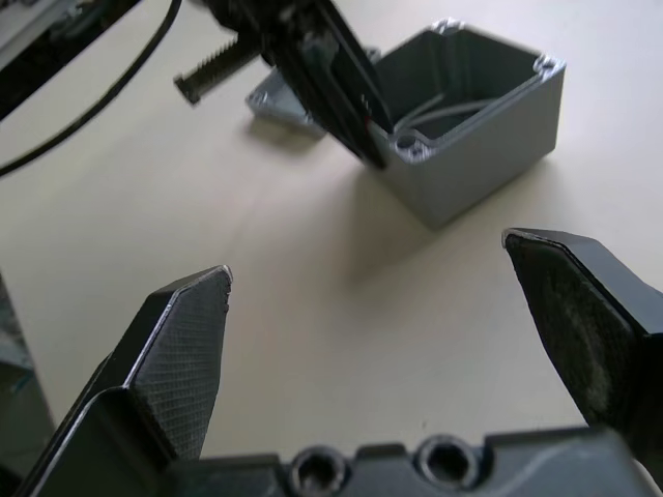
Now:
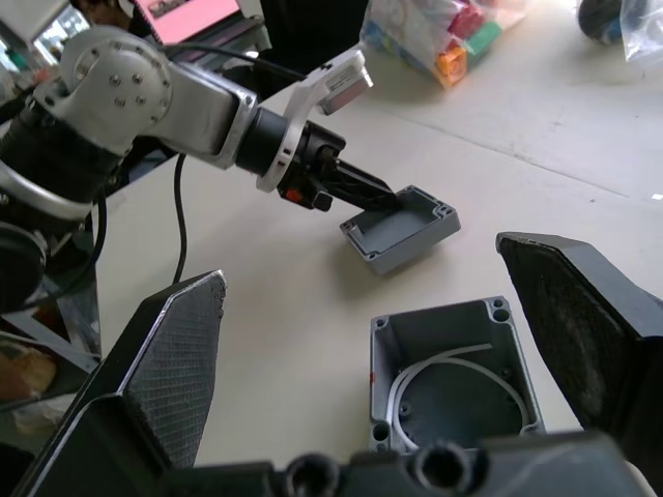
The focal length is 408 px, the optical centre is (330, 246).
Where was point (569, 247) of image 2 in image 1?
on the gripper
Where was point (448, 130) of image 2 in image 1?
out of view
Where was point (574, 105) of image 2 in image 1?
out of view
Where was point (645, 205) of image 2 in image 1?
out of view
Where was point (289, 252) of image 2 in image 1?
[210, 132]
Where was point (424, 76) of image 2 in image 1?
out of view
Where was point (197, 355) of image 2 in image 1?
on the gripper
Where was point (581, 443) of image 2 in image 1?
on the gripper
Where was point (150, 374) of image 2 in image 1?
on the gripper
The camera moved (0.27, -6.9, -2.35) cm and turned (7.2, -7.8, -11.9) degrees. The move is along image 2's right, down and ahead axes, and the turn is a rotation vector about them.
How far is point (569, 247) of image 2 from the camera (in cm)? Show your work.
Same point in image 1: it moves with the camera, so can't triangulate
Estimated depth ~ 7.7 cm
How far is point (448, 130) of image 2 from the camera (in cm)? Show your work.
Same point in image 1: out of view, so can't triangulate
Estimated depth ~ 41.7 cm
